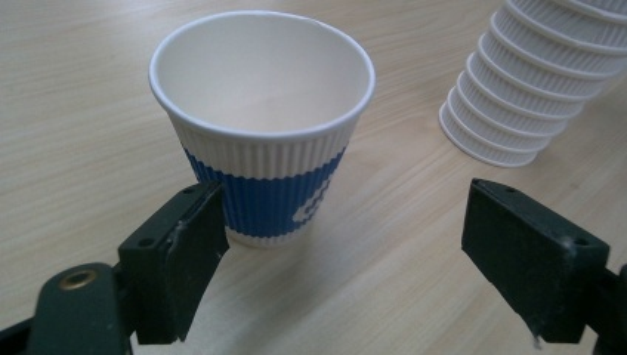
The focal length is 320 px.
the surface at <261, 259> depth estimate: 16.5 cm
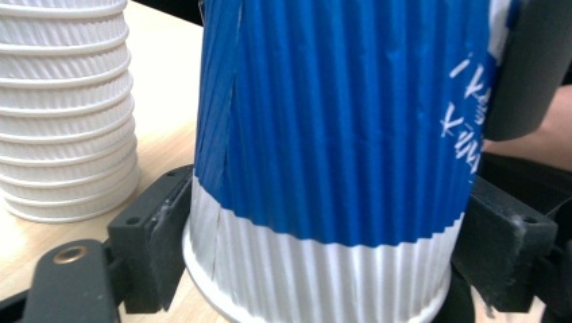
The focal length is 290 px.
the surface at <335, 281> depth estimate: 5.2 cm
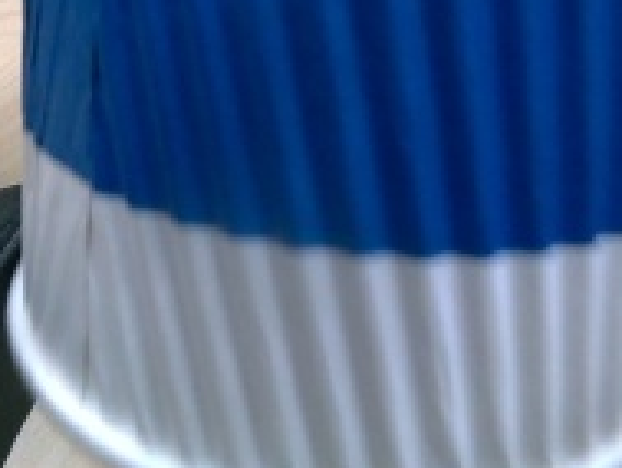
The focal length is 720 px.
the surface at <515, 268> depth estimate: 5.4 cm
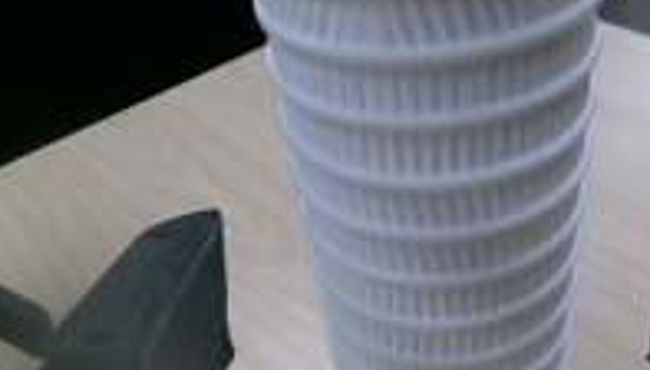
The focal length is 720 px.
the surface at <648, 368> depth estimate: 31.3 cm
